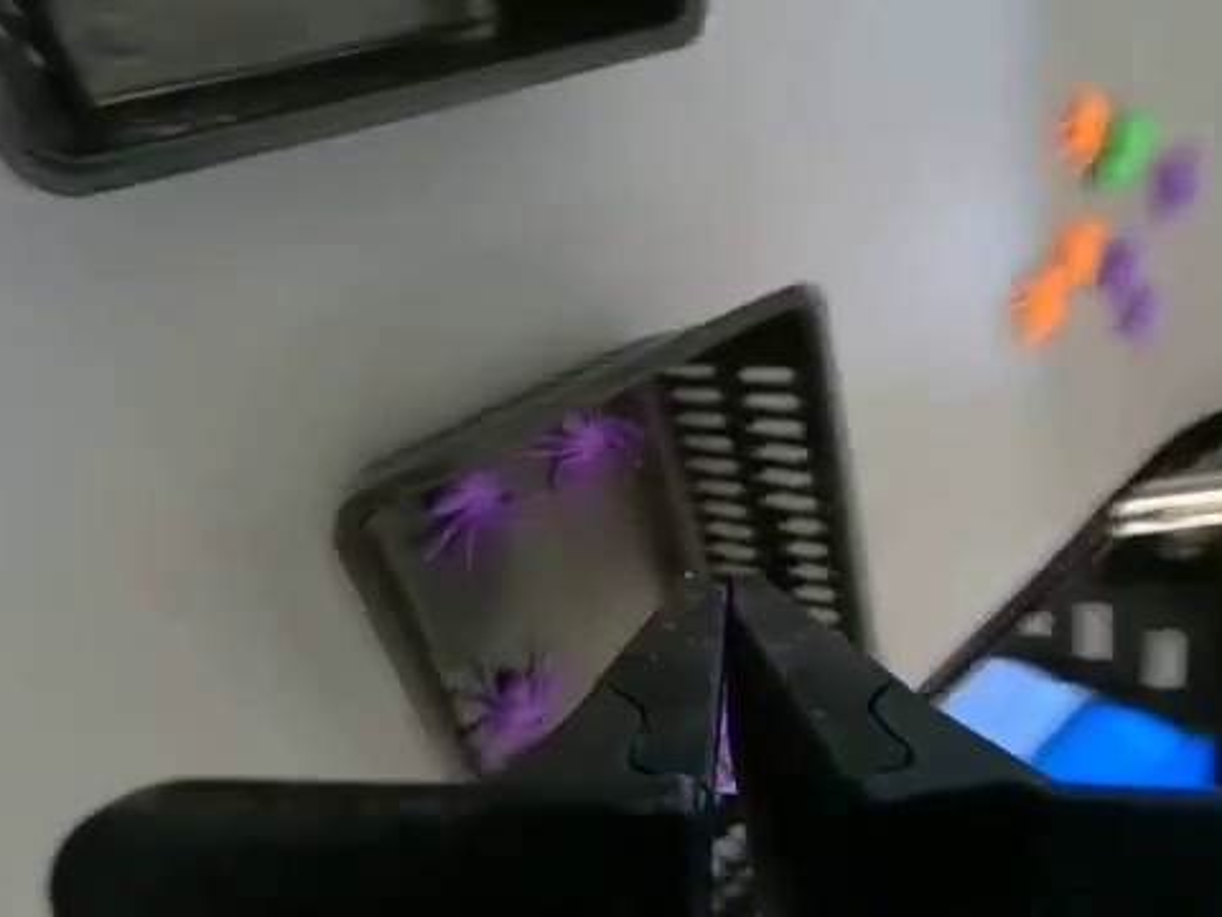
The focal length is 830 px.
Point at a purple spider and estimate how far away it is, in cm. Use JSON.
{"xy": [469, 505], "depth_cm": 20.1}
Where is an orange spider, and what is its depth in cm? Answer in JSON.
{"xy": [1088, 115], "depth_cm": 31.5}
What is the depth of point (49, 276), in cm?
14.7
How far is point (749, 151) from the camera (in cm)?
22.8
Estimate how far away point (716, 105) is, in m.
0.219
